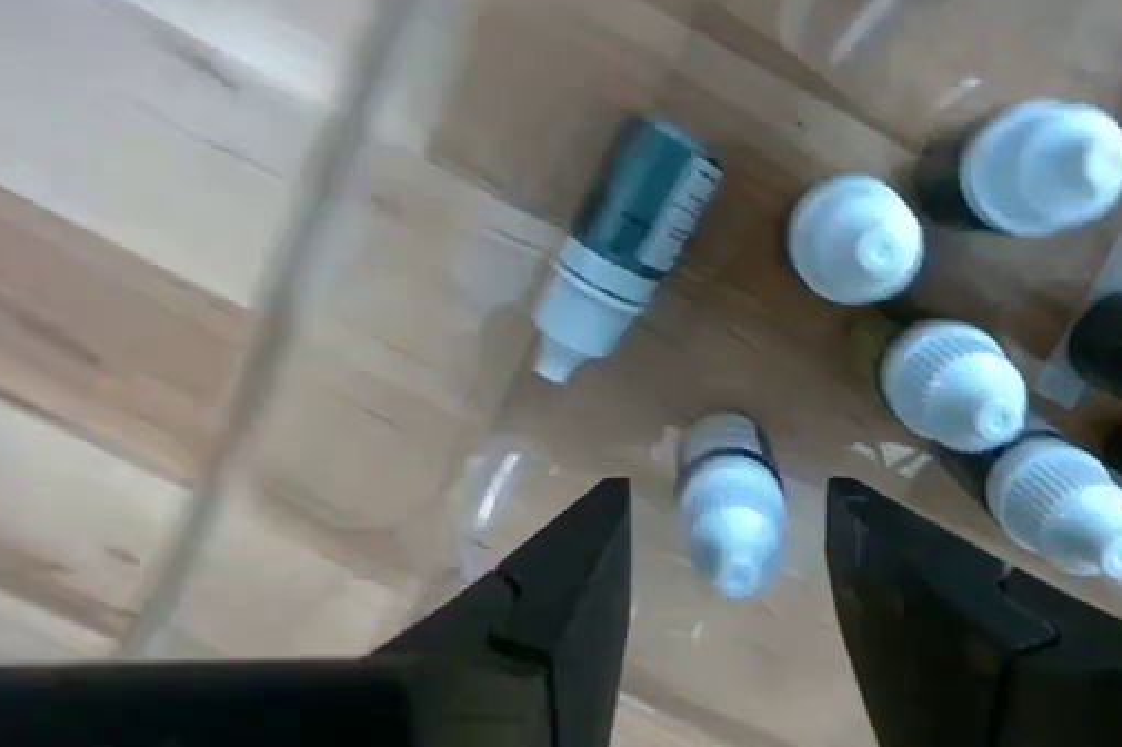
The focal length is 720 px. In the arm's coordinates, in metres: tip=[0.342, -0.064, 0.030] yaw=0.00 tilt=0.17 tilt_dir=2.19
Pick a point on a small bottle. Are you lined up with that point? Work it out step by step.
Small bottle: at (727, 496)
Spot straight below the gripper: (735, 505)
Offset right in the image ≈ -0.002 m
Offset up in the image ≈ 0.003 m
Image right, in the arm's axes = (cos(yaw), sin(yaw)) = (cos(0.00), sin(0.00)) = (1.000, 0.000)
Image up, in the arm's axes = (-sin(yaw), cos(yaw)) = (0.000, 1.000)
Move = offset right × image right + offset up × image up = -0.002 × (1.000, 0.000) + 0.003 × (0.000, 1.000) = (-0.002, 0.003) m
Target = tip + move = (0.342, -0.064) + (-0.002, 0.003) = (0.340, -0.061) m
Length of the move = √((-0.002)² + 0.003²) = 0.004 m
Lined up (within 0.02 m)? 0.004 < 0.02, so yes
